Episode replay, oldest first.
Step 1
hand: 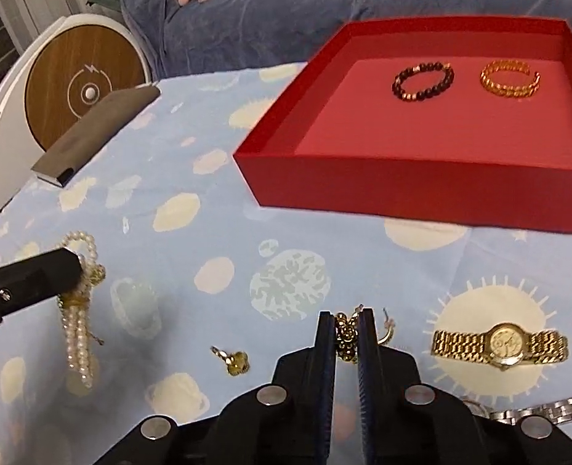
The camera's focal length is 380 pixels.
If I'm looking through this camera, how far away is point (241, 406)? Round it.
Approximately 0.08 m.
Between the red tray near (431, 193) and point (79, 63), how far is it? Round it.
Approximately 1.16 m.
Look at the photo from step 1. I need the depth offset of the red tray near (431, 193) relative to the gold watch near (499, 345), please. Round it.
Approximately 0.05 m.
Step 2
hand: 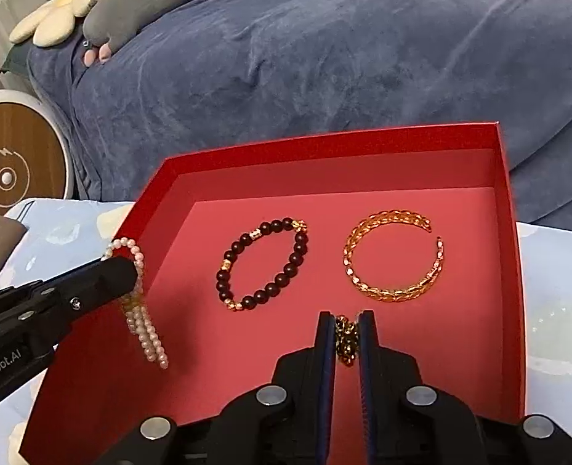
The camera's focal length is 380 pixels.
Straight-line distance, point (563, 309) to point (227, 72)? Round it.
Approximately 0.70 m.
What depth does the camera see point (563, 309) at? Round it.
Approximately 0.15 m.
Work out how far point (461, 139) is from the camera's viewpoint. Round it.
Approximately 0.19 m.
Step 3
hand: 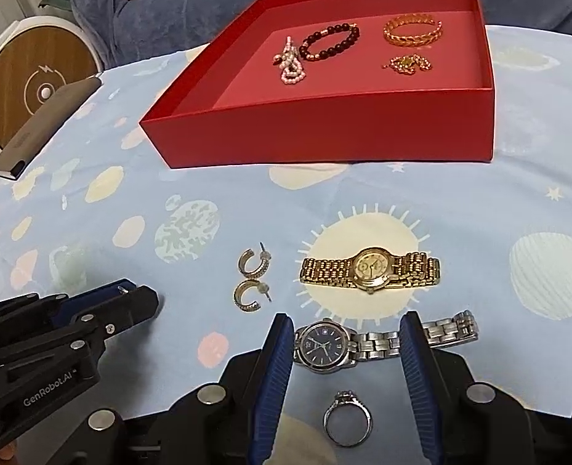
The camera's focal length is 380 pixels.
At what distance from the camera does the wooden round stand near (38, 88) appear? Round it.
Approximately 0.95 m.
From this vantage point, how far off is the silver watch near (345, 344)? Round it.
Approximately 0.16 m.
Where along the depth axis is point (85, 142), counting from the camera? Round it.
Approximately 0.40 m.
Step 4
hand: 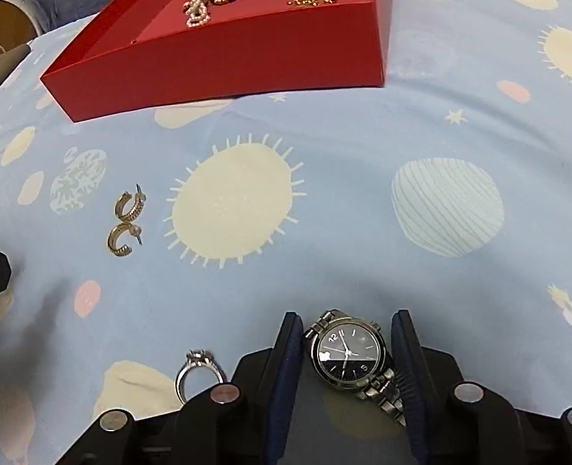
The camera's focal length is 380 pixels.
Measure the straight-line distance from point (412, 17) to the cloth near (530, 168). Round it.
Approximately 0.14 m.
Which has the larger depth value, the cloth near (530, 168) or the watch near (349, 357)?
The cloth.
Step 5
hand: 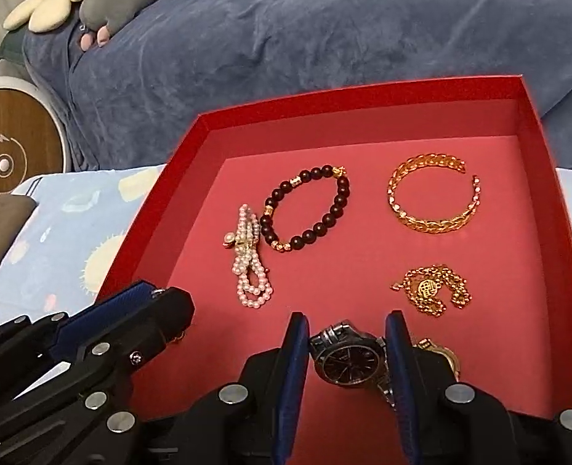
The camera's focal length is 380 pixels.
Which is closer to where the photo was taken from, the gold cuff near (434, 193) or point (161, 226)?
The gold cuff near (434, 193).
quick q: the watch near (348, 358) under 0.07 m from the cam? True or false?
False.
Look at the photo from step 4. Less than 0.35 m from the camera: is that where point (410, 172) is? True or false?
True.
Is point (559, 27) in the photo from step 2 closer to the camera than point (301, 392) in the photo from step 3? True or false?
False.
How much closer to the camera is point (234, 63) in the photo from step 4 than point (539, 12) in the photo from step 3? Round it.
0.32 m.
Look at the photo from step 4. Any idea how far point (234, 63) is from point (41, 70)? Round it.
Approximately 0.35 m.
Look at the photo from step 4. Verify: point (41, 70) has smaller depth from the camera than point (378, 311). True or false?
False.
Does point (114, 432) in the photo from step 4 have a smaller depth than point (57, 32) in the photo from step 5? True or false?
True.
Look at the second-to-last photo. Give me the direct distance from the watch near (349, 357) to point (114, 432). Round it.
Approximately 0.07 m.
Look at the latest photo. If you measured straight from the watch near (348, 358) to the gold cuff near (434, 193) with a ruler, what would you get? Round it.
Approximately 0.14 m.
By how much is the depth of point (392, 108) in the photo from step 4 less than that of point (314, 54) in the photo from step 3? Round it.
0.17 m.
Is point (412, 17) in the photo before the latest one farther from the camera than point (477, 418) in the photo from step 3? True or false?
True.
